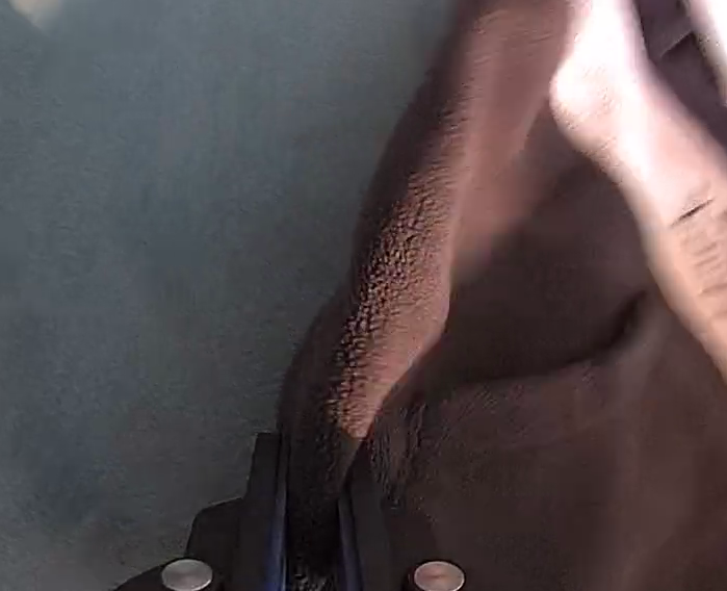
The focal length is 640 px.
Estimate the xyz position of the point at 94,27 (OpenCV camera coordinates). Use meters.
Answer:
(-0.068, -0.069, 0.143)

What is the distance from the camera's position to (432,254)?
4.71 inches

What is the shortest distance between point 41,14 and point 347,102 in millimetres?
89

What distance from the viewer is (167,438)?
0.487ft

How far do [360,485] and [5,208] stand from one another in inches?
3.99

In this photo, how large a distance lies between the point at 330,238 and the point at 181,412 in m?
0.061

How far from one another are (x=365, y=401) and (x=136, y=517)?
2.85 inches

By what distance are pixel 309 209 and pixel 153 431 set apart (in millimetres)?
71

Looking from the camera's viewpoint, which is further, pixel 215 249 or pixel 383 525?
pixel 215 249

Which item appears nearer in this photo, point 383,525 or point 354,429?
point 383,525

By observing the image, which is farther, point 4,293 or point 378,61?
point 378,61

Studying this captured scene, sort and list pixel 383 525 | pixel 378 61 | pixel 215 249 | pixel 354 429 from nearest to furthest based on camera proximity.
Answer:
pixel 383 525
pixel 354 429
pixel 215 249
pixel 378 61

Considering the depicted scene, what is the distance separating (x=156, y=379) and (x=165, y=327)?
1.3 centimetres

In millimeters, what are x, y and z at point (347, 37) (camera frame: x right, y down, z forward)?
(-4, -76, 180)

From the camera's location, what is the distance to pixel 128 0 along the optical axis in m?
0.148

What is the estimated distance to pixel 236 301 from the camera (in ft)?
0.521

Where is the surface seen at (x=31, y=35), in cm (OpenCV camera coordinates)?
(-8.1, -6.5, 13.5)

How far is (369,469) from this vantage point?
104 millimetres

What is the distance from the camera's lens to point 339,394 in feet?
0.369

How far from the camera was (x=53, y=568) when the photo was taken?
0.432ft

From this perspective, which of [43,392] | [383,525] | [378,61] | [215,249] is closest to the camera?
[383,525]

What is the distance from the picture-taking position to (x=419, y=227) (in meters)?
0.119

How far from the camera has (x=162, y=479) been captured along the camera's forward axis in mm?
147
